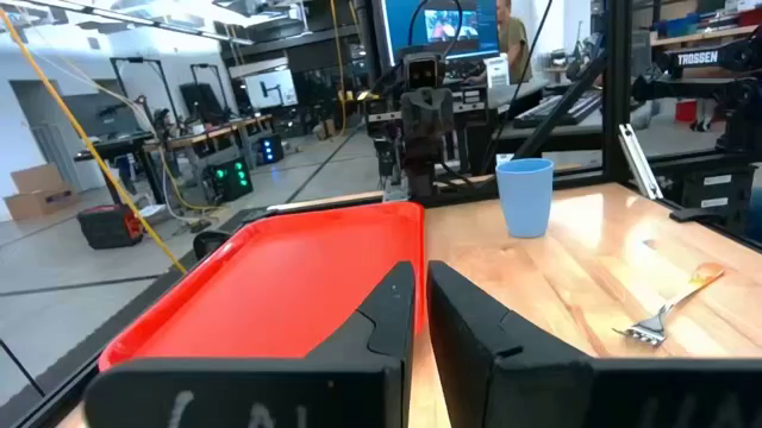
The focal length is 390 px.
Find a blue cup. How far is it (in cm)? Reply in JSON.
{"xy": [525, 174], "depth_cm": 50.9}
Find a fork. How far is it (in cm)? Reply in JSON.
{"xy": [649, 332], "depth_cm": 32.8}
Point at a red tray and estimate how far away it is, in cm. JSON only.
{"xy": [263, 301], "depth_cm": 50.0}
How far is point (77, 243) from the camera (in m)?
3.999
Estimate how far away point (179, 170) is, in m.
4.497
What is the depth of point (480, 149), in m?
1.061
